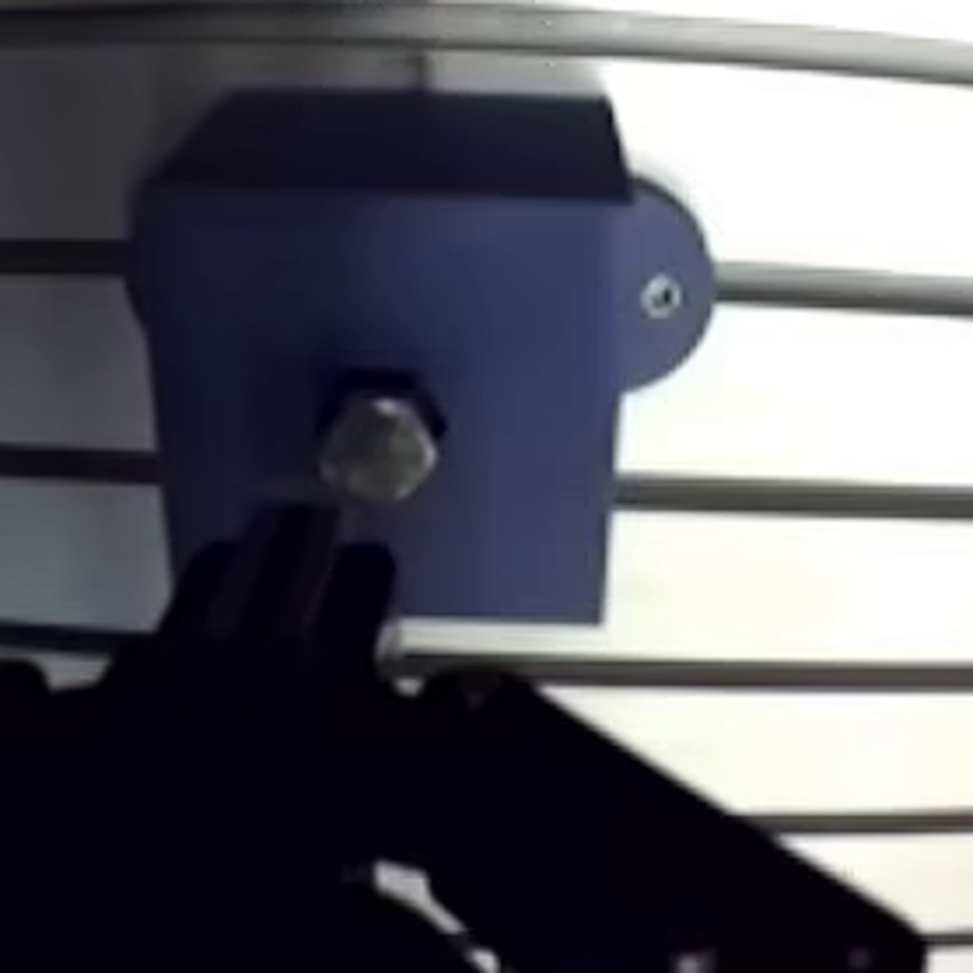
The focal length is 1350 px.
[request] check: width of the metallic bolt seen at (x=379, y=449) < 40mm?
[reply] Yes
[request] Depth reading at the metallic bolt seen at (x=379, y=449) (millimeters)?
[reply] 200mm
